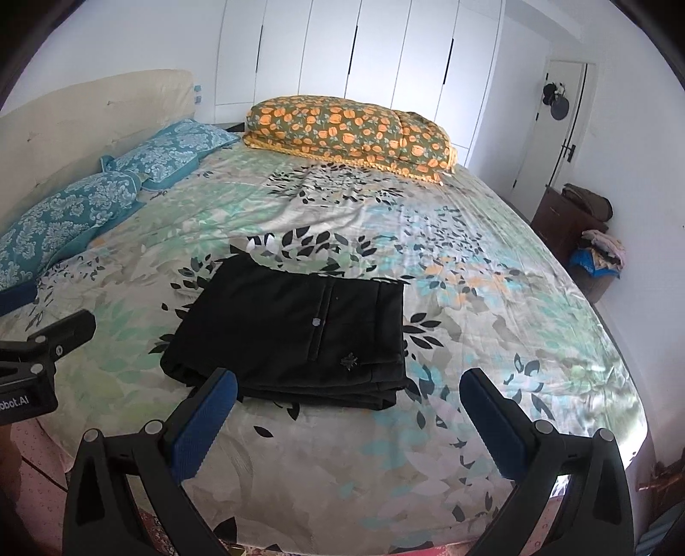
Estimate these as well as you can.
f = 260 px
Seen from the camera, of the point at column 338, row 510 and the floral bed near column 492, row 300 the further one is the floral bed near column 492, row 300.
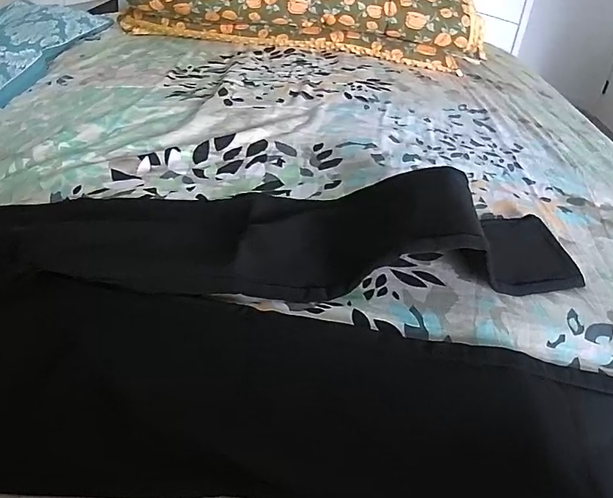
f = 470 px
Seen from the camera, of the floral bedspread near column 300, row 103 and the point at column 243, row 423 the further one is the floral bedspread near column 300, row 103.
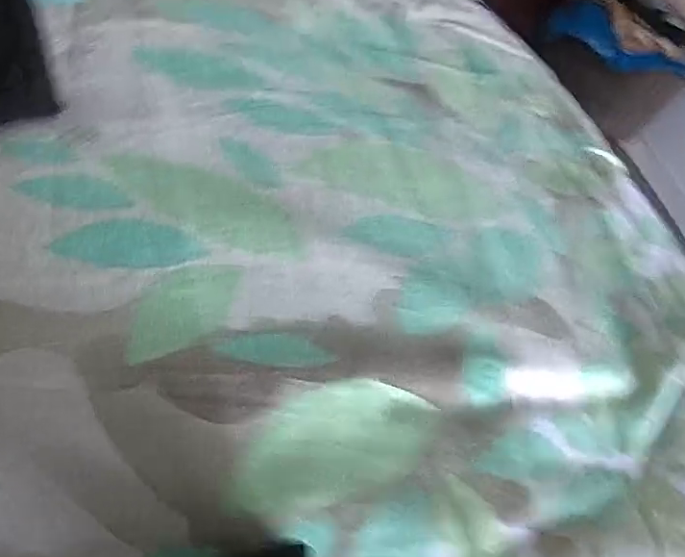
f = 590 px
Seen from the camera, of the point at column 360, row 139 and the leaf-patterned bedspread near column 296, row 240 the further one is the point at column 360, row 139.
